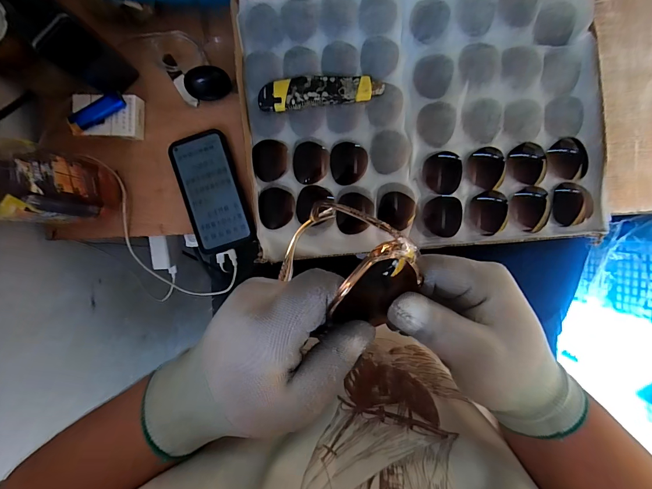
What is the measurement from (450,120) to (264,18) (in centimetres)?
27.7

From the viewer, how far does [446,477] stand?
0.705ft

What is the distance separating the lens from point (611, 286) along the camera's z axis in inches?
22.90

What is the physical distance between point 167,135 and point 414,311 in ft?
1.471

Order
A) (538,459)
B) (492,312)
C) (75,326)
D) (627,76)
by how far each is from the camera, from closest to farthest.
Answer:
(492,312) < (538,459) < (627,76) < (75,326)

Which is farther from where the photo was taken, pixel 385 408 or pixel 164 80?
pixel 164 80

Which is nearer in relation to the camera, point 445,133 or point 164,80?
point 445,133

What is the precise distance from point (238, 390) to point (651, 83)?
62.6 cm

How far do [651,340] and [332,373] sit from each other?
0.615 metres

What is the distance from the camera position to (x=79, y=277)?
0.577 m

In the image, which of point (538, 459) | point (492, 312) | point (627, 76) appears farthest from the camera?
point (627, 76)

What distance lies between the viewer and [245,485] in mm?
190

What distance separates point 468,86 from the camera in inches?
16.33

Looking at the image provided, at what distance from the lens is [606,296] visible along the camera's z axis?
0.595 metres

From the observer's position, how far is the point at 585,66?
0.410 metres

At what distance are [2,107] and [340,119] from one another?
1.467ft

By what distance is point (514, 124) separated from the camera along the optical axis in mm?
422

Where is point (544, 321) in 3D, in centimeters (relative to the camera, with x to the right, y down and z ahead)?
(28.8, 10.1, 43.2)

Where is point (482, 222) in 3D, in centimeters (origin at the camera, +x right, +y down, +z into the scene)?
(22.0, -3.2, 46.1)

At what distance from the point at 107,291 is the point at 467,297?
66.3 centimetres

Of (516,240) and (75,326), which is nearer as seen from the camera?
(516,240)

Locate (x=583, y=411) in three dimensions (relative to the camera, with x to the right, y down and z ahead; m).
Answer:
(0.160, 0.103, 0.203)

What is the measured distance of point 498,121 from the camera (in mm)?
421
